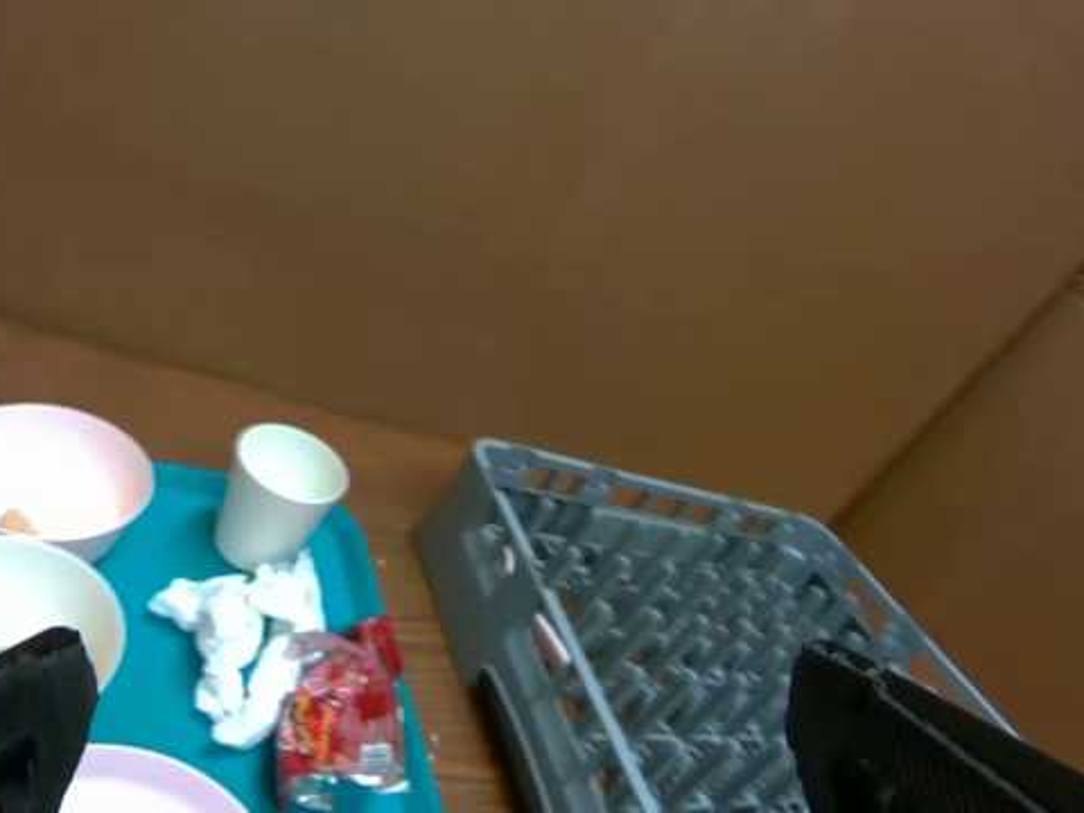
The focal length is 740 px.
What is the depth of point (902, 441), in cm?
98.8
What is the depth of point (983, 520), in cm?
91.2
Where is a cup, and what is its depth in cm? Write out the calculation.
Location: (287, 459)
Opposite edges: (269, 561), (299, 429)
Size in pixels = √((299 - 269)² + (561 - 429)²) = 135 px
True size ≈ 9.3 cm
Distance = focal length × true size / size in pixels = 740 × 9.3 / 135 = 51.0 cm
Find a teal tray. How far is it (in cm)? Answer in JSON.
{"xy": [147, 714], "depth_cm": 39.1}
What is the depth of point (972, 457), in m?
0.940
